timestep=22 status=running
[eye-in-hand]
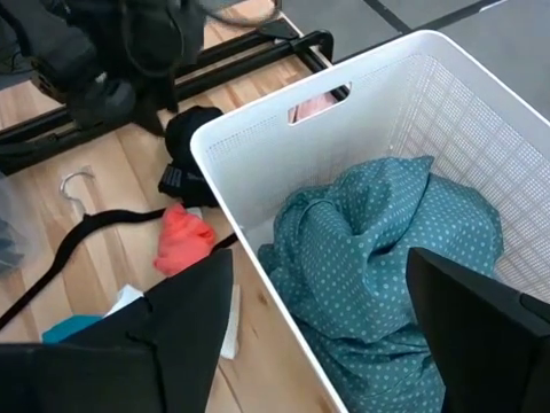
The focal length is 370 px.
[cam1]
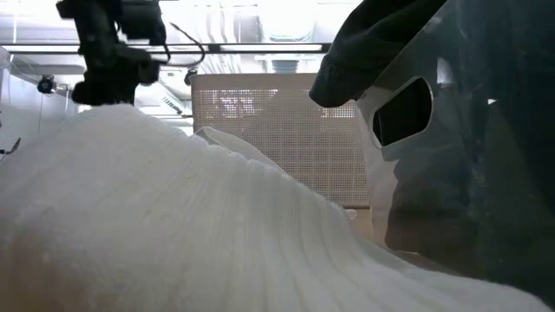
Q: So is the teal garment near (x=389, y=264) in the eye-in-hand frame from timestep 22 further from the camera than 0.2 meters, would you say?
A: Yes.
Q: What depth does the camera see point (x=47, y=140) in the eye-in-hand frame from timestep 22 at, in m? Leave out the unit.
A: 0.592
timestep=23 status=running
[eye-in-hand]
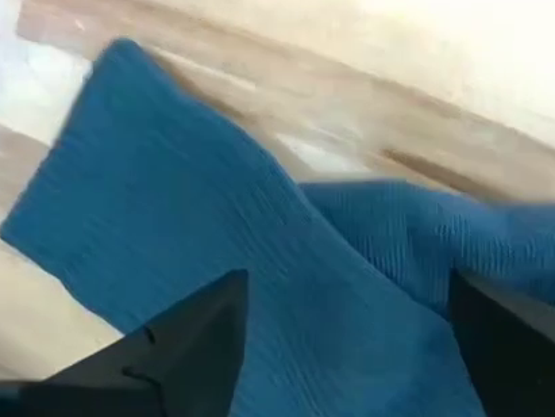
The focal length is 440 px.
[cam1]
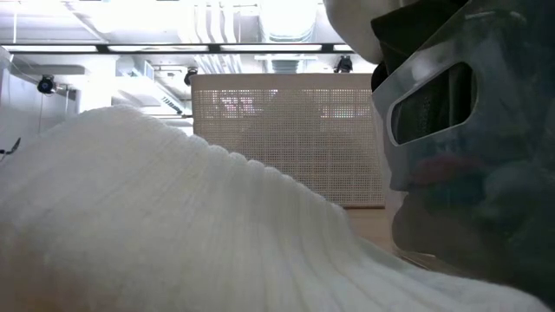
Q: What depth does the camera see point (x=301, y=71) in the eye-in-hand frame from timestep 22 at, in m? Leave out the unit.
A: 0.664
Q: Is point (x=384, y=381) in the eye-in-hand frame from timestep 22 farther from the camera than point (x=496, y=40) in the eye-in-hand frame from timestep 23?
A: Yes.
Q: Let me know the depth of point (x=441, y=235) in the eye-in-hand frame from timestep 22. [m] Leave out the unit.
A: 0.312
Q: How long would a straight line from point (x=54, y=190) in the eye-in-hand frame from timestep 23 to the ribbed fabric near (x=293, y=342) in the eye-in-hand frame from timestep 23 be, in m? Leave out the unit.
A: 0.095
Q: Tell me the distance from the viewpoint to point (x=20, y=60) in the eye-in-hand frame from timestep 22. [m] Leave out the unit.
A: 1.533
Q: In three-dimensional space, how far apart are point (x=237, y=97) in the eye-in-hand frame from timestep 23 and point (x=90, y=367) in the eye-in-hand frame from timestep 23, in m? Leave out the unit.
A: 0.093
